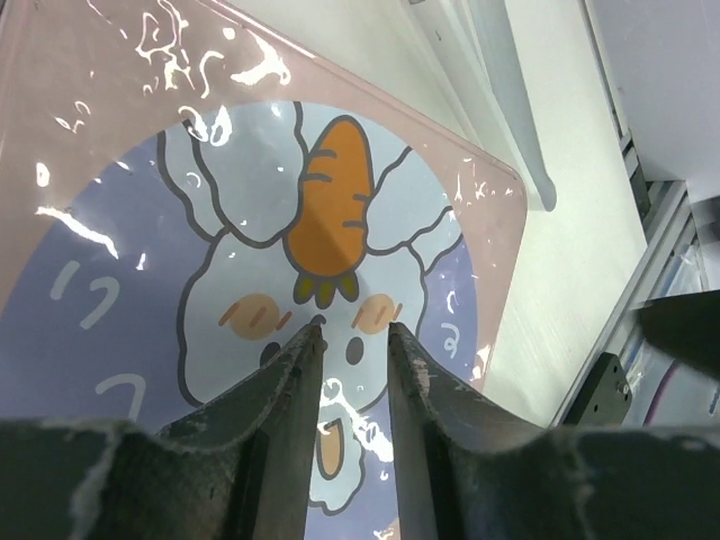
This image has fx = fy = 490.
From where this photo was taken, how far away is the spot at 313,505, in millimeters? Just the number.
155
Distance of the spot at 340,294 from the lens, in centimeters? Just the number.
15.2
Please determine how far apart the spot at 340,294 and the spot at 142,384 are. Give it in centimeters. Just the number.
6.1
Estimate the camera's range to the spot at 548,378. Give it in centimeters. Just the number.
35.8
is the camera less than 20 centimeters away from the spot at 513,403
No
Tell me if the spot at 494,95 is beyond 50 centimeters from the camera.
No
